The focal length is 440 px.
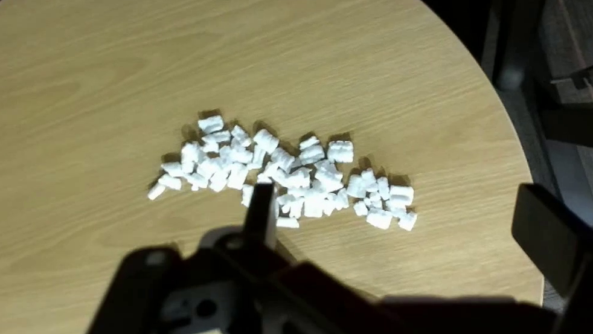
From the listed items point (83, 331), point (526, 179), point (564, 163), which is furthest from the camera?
point (564, 163)

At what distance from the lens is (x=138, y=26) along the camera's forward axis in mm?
589

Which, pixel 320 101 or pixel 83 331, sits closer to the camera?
pixel 320 101

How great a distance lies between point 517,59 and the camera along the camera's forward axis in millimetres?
632

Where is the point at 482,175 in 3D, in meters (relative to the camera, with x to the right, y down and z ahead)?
(0.226, 0.010, 0.531)

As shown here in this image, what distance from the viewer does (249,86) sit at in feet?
1.879

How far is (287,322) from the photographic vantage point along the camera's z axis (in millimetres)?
95

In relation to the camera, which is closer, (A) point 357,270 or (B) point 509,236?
(B) point 509,236

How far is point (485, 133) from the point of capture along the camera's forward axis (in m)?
0.524

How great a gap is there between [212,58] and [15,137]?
1.070 ft

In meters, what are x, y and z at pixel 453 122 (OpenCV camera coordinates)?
(0.190, -0.054, 0.530)

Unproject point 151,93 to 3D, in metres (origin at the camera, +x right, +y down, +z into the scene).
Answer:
(-0.195, -0.099, 0.600)

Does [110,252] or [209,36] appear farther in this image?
[110,252]

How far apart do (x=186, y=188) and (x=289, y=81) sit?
20.4 cm

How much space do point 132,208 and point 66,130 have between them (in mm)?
144

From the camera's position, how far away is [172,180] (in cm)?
61.4

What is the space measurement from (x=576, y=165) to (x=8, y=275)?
4.129 ft

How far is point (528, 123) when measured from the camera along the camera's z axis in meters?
1.173

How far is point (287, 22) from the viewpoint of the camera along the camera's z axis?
21.70 inches

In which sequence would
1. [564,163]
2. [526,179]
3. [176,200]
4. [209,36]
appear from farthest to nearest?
[564,163] → [176,200] → [209,36] → [526,179]

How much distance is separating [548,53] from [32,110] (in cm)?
121.9

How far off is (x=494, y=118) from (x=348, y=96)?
176mm

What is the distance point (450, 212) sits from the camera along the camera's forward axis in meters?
0.546
